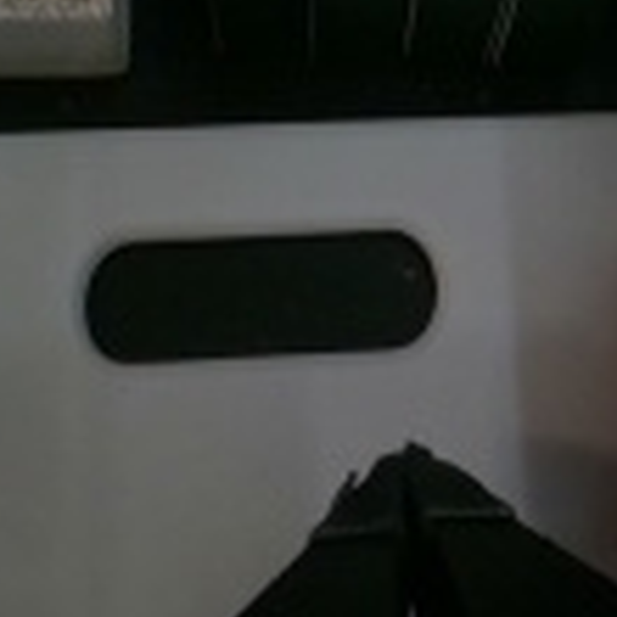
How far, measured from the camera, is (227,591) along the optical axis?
0.198m

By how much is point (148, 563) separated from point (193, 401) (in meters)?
0.030

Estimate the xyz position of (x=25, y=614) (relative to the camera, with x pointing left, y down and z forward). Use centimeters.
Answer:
(6.4, 5.2, 19.7)

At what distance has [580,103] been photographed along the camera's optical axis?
229mm

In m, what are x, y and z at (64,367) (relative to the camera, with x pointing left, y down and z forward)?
(0.057, 0.011, 0.210)

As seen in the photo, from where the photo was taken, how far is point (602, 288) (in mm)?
215

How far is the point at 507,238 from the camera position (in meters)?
0.219

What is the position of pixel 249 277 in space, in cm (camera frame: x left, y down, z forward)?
(1.4, -0.5, 21.8)

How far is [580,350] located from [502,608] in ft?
0.429

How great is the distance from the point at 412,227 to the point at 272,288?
1.44 inches

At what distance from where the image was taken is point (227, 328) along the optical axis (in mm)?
215

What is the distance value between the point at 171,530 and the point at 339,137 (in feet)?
0.275

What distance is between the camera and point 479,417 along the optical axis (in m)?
0.207

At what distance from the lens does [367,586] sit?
98 millimetres

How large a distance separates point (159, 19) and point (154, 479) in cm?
9.1

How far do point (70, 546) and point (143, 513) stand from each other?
1.7 centimetres

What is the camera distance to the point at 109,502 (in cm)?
20.3

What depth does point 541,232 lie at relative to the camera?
219mm
